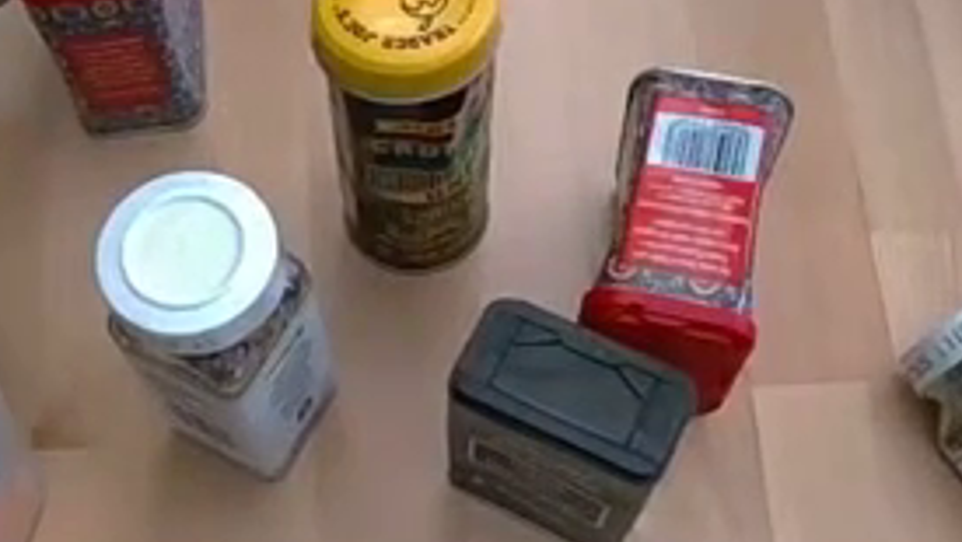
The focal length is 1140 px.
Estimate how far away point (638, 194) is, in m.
0.32
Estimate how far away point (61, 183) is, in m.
0.41
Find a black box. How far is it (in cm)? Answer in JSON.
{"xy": [561, 421], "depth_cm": 28.1}
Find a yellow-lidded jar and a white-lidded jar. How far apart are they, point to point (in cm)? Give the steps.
Yellow-lidded jar: at (404, 92), depth ≈ 29.3 cm
White-lidded jar: at (201, 319), depth ≈ 26.9 cm
Offset across the image ≈ 7.8 cm
Depth offset = 29.3 − 26.9 = 2.4 cm
Straight-line distance = √(offset across the image² + depth offset²) = √(7.8² + 2.4²) = 8.2 cm
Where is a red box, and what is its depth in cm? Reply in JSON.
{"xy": [690, 232], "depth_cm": 31.1}
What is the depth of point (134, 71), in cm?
38.0
